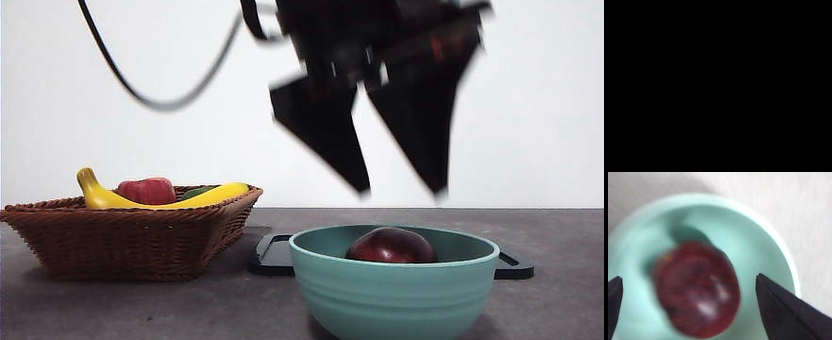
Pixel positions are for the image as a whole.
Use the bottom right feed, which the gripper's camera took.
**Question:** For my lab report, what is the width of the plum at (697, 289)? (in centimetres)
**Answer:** 4.8

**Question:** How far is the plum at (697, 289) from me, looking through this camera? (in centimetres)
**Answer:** 14.6

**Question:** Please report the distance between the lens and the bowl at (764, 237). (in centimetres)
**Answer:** 15.9

